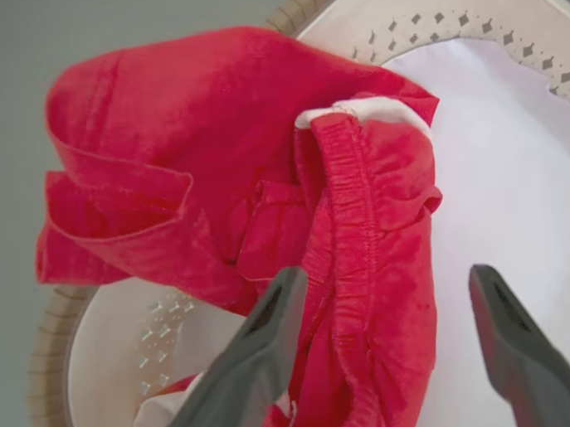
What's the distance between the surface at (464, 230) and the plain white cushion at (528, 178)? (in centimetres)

They're about 5.2 centimetres apart.

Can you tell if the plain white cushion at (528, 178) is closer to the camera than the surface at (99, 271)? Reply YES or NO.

NO.

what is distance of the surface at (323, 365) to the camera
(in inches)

It's 6.5 inches away.

